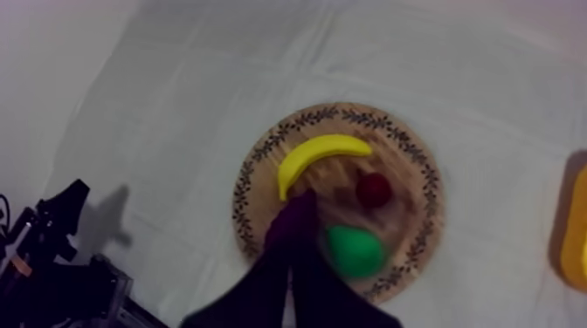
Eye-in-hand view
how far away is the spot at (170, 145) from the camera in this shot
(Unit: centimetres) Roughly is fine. 56 centimetres
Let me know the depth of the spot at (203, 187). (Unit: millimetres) 524 millimetres
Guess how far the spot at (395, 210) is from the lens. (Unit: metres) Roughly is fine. 0.45 metres
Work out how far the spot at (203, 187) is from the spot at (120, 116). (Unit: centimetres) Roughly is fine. 26 centimetres
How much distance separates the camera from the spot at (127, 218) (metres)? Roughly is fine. 0.54 metres
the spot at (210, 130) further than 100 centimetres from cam no
